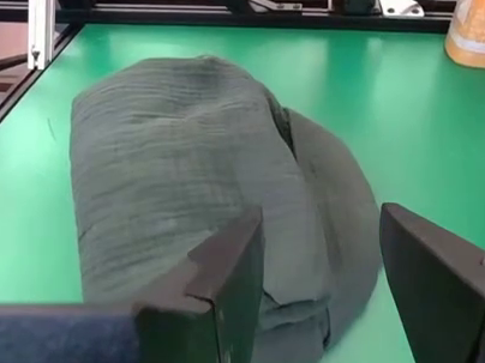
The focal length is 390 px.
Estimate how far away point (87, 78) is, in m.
0.433
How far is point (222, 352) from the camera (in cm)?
6.4
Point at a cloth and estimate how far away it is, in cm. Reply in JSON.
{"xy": [191, 150], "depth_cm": 24.3}
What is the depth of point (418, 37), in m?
0.482
